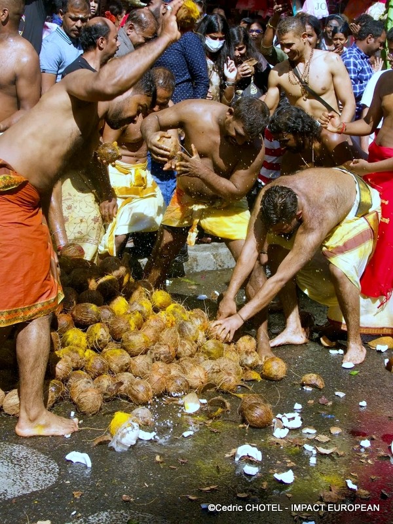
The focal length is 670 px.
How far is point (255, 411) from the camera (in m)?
4.50
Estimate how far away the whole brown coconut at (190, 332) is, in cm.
538.7
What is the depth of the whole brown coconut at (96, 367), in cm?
492.2
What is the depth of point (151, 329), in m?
5.32
